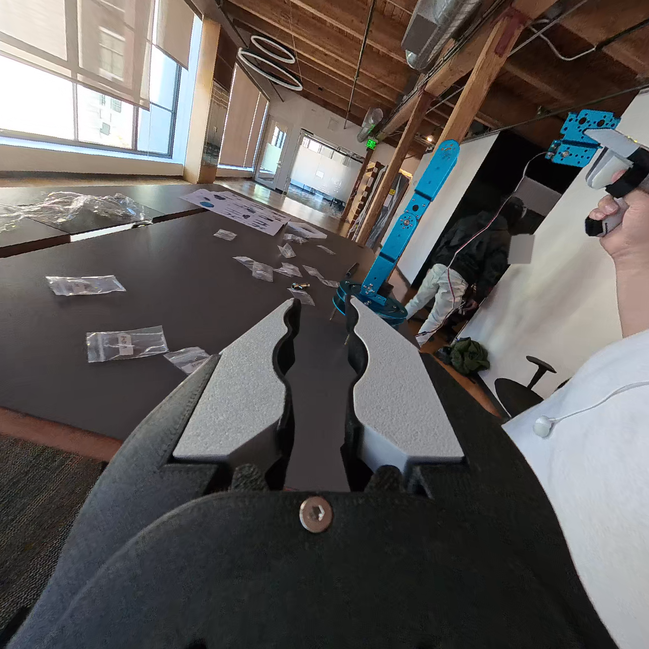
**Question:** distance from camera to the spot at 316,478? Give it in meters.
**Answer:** 0.226 m

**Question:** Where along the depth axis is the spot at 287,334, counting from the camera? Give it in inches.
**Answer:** 4.1 in

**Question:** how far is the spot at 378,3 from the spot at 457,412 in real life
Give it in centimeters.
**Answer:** 580.6 cm

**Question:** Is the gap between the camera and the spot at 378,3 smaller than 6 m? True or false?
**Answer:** true

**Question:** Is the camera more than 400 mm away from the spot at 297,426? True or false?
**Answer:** false

